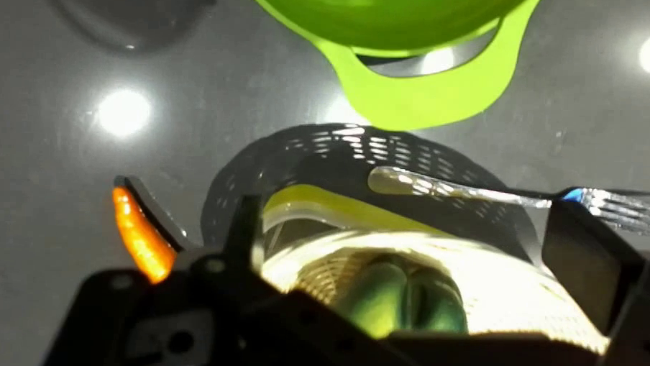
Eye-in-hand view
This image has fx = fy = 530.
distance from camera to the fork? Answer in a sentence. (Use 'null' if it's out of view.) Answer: The depth at the fork is 37.1 centimeters.
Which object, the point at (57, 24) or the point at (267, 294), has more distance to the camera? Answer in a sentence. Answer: Comparing the point at (57, 24) with the point at (267, 294), the object at greater depth is the point at (57, 24).
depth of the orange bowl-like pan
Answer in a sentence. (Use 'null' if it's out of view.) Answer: null
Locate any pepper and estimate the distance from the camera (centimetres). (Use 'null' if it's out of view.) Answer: (403, 299), 25.5 centimeters
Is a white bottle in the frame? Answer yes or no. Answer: No.
